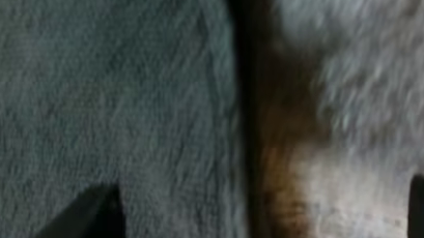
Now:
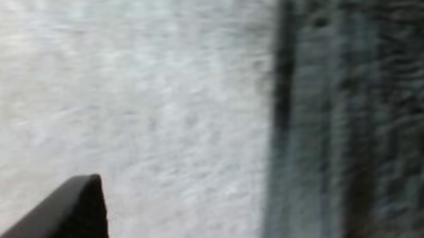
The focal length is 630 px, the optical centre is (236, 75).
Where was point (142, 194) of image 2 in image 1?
out of view
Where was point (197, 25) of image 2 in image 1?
out of view
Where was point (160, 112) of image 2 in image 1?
out of view
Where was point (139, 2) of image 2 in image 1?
out of view
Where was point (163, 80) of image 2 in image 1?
out of view
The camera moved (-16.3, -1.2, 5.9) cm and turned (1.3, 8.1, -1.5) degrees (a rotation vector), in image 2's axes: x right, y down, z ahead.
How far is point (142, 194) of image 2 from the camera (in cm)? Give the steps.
Match in image 1: out of view, so can't triangulate
Estimated depth ~ 19.7 cm
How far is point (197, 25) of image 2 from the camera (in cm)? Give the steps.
Match in image 1: out of view, so can't triangulate
Estimated depth ~ 17.1 cm
